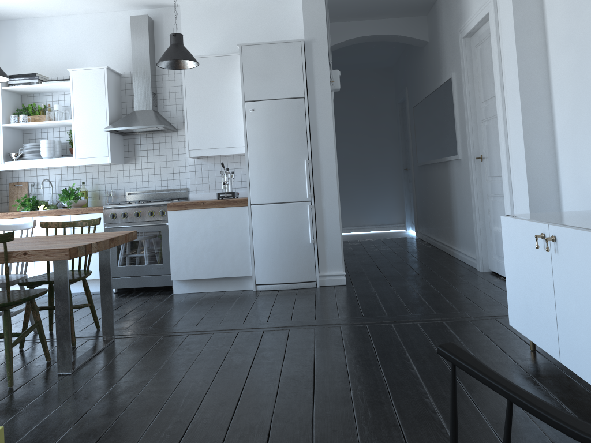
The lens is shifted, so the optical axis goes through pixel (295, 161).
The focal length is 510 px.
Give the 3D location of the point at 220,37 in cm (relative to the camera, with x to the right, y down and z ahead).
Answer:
(-84, -137, 564)

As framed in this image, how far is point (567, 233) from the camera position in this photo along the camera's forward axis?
6.94 ft

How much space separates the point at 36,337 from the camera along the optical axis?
363 centimetres

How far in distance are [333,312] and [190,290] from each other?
1681 millimetres

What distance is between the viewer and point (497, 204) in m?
4.68

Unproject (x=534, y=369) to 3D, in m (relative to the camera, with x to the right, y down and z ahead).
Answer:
(1.18, 1.03, 2.50)

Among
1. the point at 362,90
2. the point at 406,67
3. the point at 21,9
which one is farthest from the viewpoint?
the point at 362,90

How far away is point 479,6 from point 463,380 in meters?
3.44

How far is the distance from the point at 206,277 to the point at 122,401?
2413mm

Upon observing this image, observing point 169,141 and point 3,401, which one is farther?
point 169,141

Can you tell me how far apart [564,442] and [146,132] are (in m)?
4.93

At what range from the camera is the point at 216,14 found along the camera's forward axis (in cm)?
566

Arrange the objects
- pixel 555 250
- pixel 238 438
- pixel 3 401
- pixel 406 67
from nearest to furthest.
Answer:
pixel 238 438 < pixel 555 250 < pixel 3 401 < pixel 406 67

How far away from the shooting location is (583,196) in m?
3.04

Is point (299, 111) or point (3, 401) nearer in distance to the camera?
point (3, 401)

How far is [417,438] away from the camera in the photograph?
1.91 meters

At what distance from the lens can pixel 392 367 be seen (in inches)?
104

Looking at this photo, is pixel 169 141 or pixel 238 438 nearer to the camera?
pixel 238 438

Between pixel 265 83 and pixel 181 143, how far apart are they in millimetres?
1430

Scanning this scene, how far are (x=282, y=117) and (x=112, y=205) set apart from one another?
1.94 m

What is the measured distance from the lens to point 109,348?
330cm

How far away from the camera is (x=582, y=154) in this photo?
3.03 meters

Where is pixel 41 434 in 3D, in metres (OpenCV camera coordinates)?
(-1.07, 1.15, 2.13)
